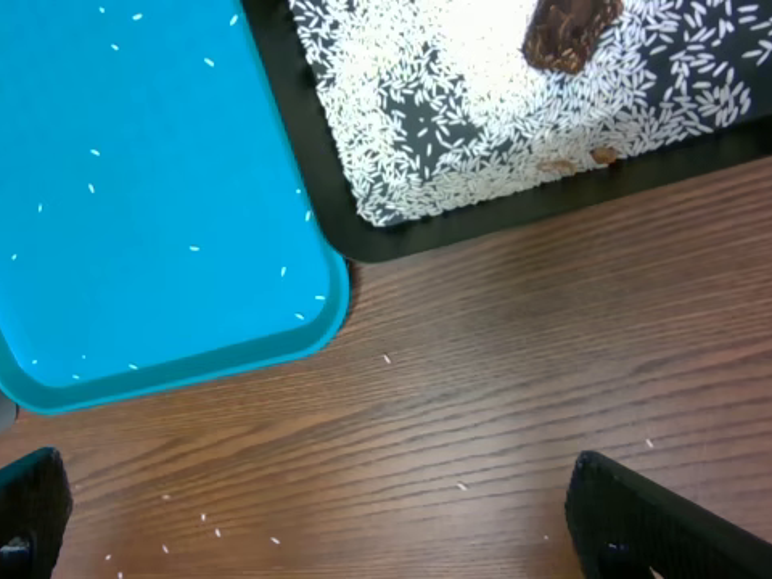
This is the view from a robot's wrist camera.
### With depth held fixed, what translation aligns the gripper with the black tray at (767, 135)? In centimetres, please.
right by 18.7; up by 3.9

### How should I move, left or right, to get my gripper in line with the teal tray at (156, 280)?
left

### What advance is still needed to bring the fingertips level with the teal tray at (156, 280)? In centimetres, please. Number only.
23.9

### What is the depth gap between the gripper fingertips and the black tray at (767, 135), along the approach direction only? In centimetres, please. Number only.
15.2

